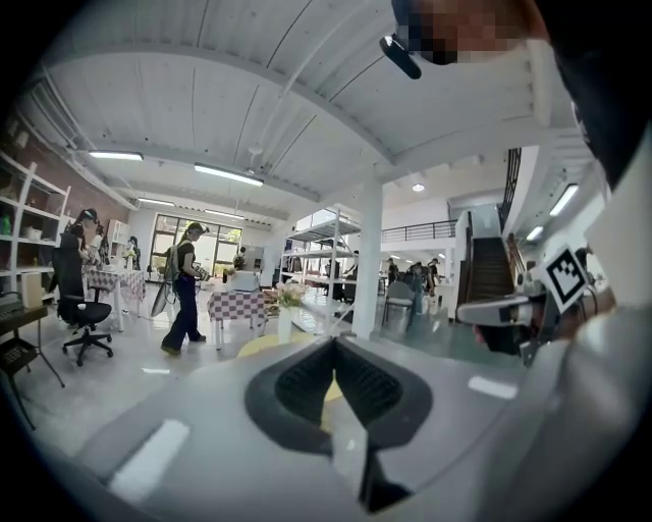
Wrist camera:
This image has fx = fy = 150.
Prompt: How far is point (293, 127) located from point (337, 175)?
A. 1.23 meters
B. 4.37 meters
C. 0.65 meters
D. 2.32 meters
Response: A.

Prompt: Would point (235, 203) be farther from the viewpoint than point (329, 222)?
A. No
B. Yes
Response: B.

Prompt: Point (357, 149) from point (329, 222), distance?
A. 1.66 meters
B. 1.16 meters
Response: B.

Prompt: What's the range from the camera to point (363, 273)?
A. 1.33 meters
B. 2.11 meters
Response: B.

